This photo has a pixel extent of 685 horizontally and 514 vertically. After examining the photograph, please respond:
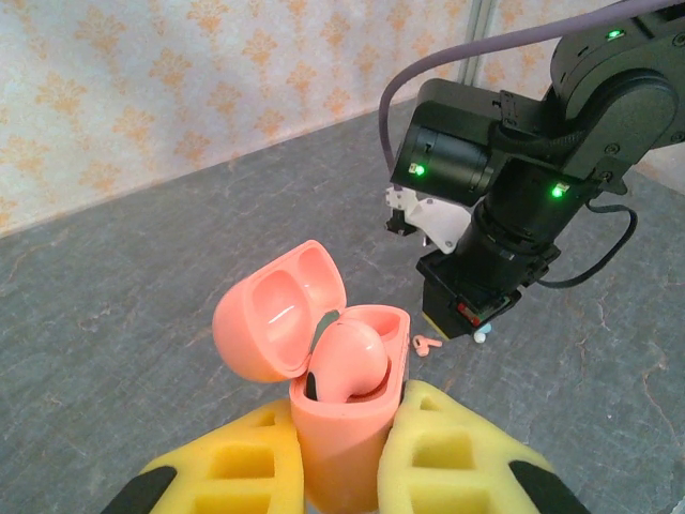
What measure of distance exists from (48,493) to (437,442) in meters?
0.427

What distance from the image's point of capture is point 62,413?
16.03 inches

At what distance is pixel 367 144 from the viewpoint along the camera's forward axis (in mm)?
757

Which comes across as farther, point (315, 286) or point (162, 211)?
point (162, 211)

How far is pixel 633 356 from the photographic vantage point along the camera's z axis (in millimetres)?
452

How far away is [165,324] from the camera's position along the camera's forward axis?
48.1cm

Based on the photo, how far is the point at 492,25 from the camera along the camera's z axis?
86.1 cm

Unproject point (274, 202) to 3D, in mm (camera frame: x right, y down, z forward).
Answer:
(-95, -83, 636)

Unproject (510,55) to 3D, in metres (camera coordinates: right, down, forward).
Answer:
(0.355, -0.417, 0.858)

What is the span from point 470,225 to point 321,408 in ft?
0.886

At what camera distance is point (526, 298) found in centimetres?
50.7

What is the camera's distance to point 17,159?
0.553m

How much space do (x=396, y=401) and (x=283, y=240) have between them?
514mm

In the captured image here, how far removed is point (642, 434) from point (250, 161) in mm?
636

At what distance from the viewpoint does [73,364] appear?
445mm

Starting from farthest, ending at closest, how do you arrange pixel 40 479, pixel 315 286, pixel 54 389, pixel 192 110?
pixel 192 110
pixel 54 389
pixel 40 479
pixel 315 286

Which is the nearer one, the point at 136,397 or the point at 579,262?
the point at 136,397

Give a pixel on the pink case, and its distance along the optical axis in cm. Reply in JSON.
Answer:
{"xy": [340, 422], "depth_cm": 7.0}
